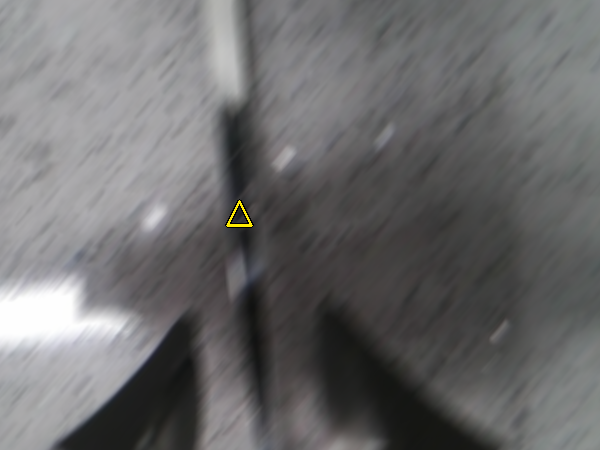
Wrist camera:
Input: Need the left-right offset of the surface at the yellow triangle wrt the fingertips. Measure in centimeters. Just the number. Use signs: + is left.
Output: 0.6
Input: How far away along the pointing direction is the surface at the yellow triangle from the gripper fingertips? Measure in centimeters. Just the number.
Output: 3.3
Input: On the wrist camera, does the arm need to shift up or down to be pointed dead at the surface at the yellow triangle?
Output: up
